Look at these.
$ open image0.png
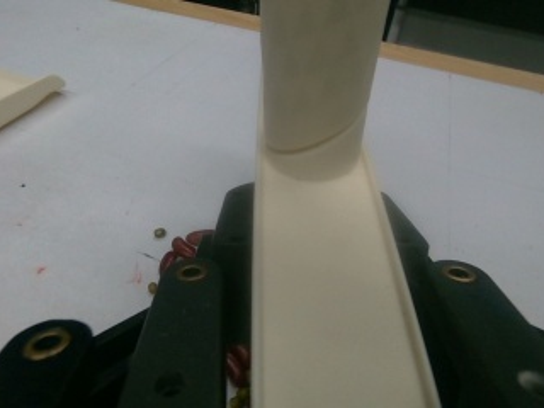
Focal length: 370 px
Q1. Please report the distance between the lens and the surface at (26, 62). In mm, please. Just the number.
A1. 302

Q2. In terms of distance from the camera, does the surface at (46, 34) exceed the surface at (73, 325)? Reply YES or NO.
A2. YES

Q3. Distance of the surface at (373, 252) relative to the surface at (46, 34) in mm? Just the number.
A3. 387

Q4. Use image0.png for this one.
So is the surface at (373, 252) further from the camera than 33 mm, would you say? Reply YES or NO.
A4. YES

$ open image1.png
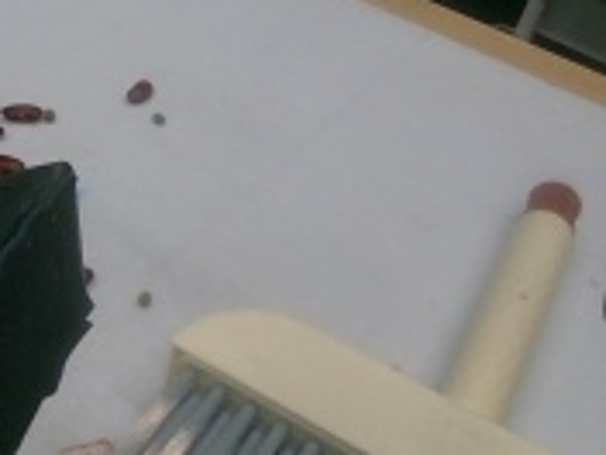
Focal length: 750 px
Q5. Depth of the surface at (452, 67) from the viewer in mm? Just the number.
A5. 433

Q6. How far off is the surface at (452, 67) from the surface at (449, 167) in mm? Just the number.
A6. 107

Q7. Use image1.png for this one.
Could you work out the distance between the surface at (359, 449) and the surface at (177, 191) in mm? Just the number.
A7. 126

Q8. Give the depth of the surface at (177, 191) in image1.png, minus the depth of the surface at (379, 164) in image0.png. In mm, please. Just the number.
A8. 50

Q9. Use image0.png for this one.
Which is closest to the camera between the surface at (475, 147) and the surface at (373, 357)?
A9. surface at (373, 357)

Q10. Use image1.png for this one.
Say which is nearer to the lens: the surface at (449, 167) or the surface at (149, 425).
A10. surface at (149, 425)

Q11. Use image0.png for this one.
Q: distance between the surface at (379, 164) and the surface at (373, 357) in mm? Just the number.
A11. 192

